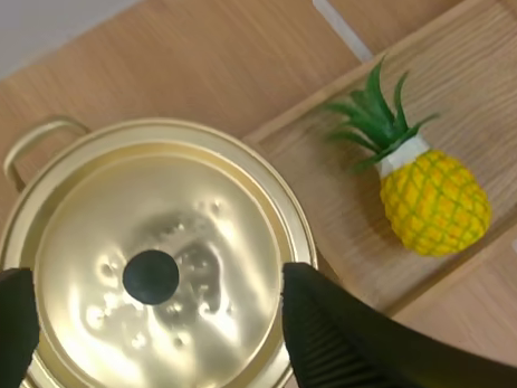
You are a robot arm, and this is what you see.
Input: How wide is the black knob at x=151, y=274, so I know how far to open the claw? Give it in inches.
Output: About 1.1 inches
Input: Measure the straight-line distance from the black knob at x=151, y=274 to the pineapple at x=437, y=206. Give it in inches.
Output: About 6.7 inches
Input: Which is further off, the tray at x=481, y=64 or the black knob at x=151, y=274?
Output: The tray
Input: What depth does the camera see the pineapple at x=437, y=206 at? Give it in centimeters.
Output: About 25.5 centimeters
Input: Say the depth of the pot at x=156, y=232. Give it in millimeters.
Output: About 238 millimeters
